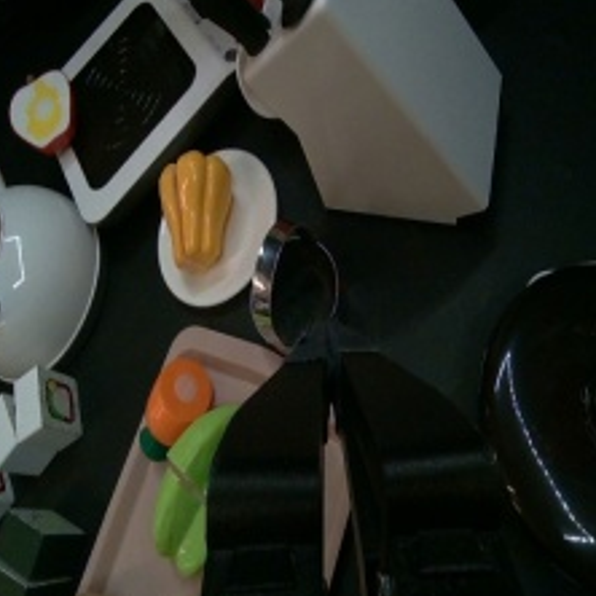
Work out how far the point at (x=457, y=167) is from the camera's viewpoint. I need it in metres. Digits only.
0.224
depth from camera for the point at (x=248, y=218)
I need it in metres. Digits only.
0.308
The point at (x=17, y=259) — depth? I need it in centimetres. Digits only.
30.3
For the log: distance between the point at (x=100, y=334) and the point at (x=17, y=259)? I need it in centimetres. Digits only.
7.0
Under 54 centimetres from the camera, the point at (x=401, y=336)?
yes
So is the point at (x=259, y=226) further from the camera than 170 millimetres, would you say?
yes
